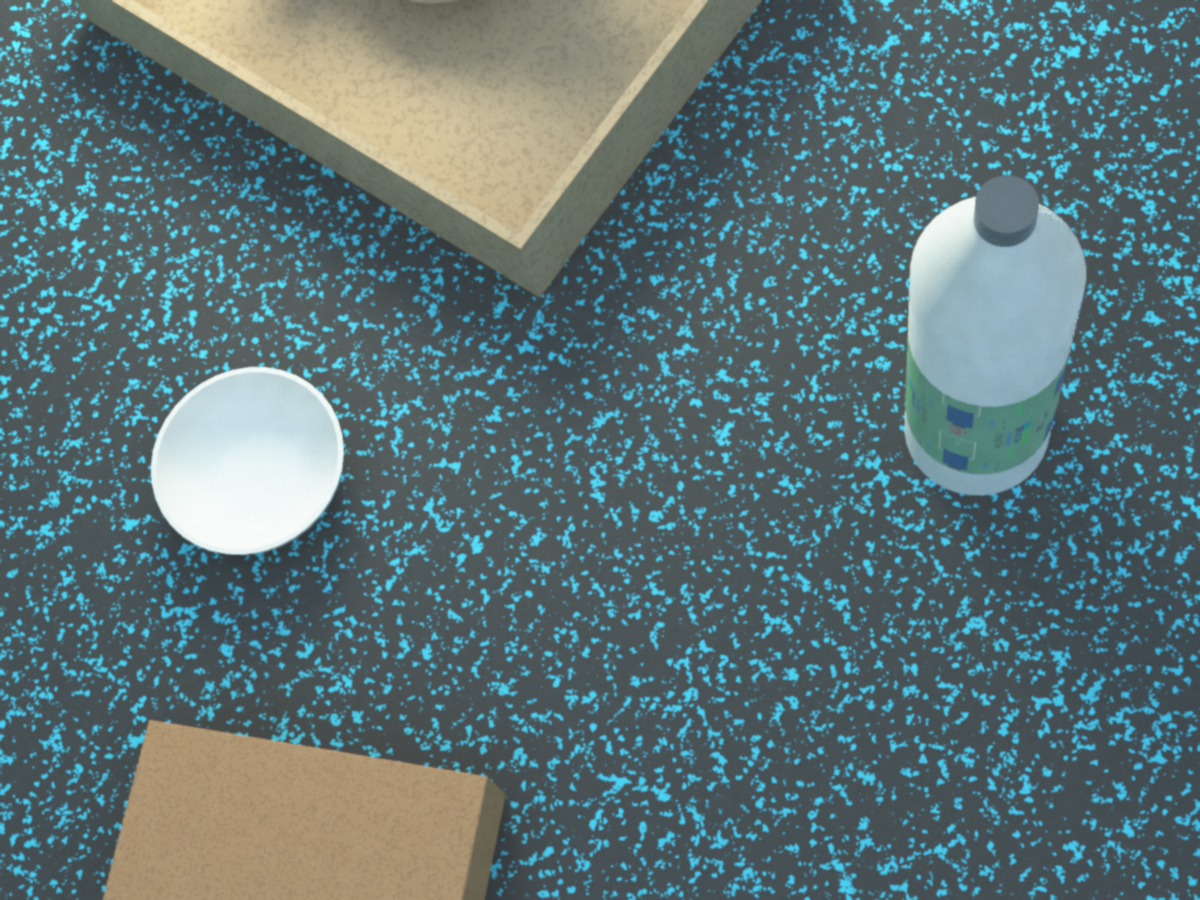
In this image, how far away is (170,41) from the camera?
52.58 inches

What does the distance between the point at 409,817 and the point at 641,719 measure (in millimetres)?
155

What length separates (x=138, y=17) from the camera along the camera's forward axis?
1.334 metres

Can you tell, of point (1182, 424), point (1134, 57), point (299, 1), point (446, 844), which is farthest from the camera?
point (299, 1)

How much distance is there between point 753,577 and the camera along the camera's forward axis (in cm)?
122.8

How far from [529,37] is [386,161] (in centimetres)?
16.5

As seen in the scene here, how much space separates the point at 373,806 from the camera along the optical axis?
1150 millimetres

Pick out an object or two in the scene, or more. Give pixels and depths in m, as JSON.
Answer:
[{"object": "bottle", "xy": [989, 336], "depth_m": 1.004}]

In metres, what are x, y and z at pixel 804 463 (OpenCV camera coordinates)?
(0.127, 0.008, 1.248)

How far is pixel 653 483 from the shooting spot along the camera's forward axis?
1257 mm

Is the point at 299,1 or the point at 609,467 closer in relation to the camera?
the point at 609,467

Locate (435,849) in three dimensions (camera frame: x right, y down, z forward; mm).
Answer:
(-93, 226, 1137)

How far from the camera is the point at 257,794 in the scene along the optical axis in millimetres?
1161

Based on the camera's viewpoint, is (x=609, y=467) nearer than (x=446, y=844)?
No

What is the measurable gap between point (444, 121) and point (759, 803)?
505mm

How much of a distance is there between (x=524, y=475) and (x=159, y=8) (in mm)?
445

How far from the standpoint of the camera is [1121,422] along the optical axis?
1.231m

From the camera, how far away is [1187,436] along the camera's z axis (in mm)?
1222
